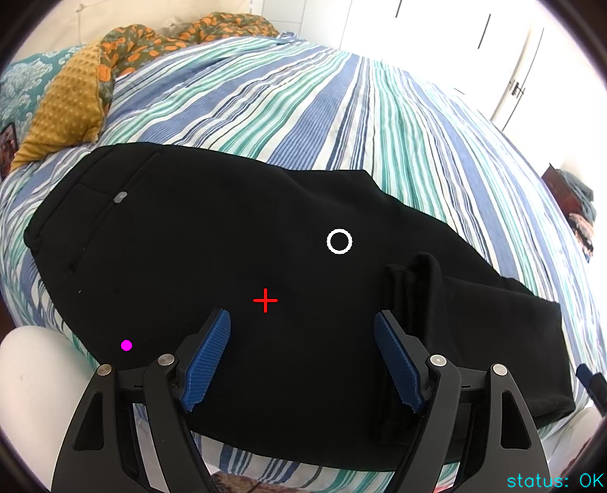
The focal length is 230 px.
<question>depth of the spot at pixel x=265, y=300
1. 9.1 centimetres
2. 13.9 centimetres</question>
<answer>2</answer>
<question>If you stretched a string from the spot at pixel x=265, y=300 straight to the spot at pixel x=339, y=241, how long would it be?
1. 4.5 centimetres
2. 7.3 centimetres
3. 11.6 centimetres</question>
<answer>2</answer>
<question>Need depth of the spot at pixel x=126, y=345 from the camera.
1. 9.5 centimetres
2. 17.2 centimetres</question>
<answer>1</answer>
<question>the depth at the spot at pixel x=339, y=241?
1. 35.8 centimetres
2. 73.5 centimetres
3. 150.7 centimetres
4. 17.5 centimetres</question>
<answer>4</answer>
